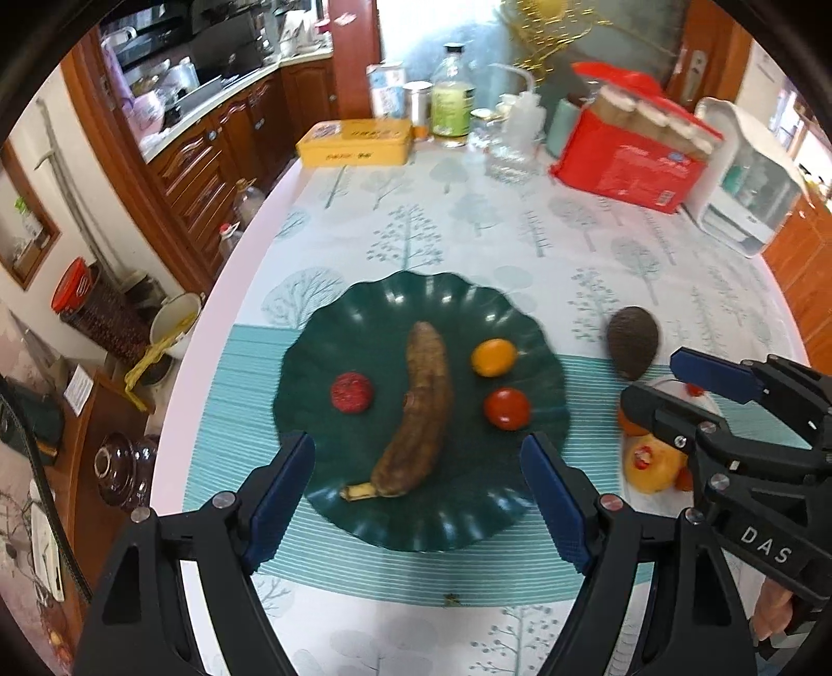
- Does the lychee exceed the width that fits between gripper fingers opened to 0.05 meters? Return a boolean.
= false
- Would a person carrying the lychee over to the tomato at x=507, y=408 have to move it toward the right or the left side of the photo?
= right
- Toward the tomato at x=507, y=408: must the dark green scalloped plate at x=333, y=323 shift left or right in the frame?
= right
- what move in the camera's directions, left/right, up/down and forward/back, gets the dark green scalloped plate at x=333, y=323 to where the browned banana at x=421, y=411 is? (Unit: metres) Positive means right and up and forward.
= (0.078, -0.068, -0.059)
